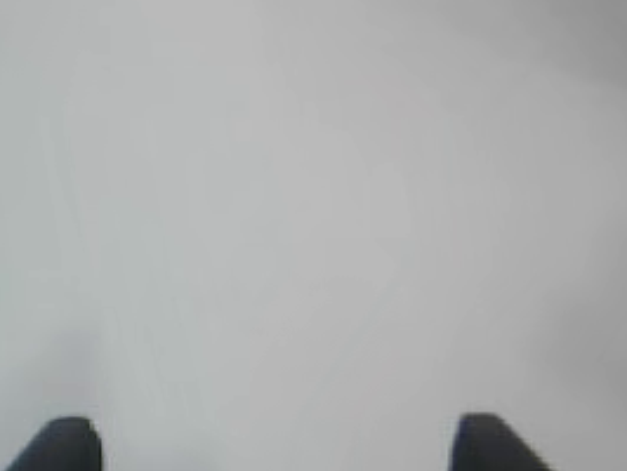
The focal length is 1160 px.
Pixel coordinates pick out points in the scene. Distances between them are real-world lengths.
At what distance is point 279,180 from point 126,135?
0.067 m

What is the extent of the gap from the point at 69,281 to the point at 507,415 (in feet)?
0.536

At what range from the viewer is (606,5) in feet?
1.600

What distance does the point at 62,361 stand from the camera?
406mm

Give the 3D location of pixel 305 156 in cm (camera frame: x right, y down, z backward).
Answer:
(-0.3, -3.1, -45.2)

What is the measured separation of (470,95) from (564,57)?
1.69 inches

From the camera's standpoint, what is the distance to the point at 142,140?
46.0cm

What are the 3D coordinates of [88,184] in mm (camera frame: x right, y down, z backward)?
(-88, -20, -448)

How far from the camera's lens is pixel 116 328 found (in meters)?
0.413

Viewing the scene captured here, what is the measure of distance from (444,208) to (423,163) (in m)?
0.022

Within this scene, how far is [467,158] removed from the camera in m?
0.448

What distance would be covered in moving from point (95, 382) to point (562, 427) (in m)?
0.158

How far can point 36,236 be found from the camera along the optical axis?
0.436 m

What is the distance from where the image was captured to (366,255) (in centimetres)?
42.6

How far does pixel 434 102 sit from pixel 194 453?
172 mm

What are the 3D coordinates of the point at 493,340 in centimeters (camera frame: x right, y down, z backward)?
(6.2, 3.6, -40.5)

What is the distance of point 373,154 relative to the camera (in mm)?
451

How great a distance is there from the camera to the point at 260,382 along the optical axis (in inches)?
15.71
